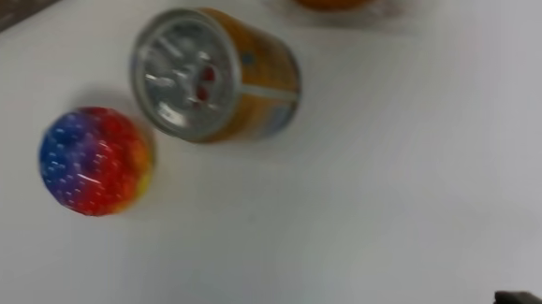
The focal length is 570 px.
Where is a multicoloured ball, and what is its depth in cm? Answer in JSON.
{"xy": [94, 161], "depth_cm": 33.6}
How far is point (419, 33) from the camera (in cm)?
32.1
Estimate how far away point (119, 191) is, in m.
0.344
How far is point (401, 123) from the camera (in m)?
0.329
